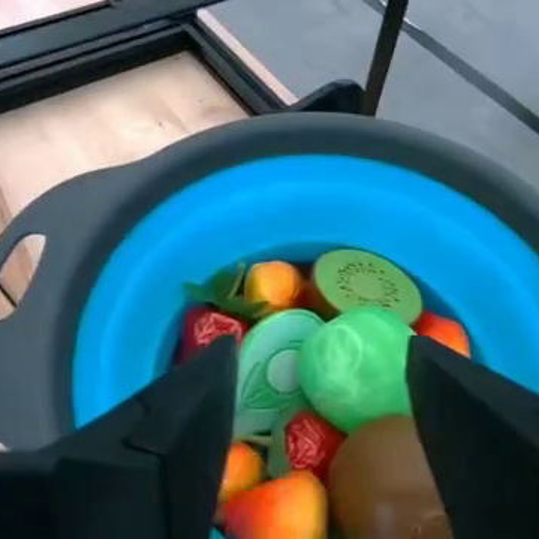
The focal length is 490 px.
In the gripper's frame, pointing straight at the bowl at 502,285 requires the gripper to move down.
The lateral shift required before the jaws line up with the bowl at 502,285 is 0.083 meters right.
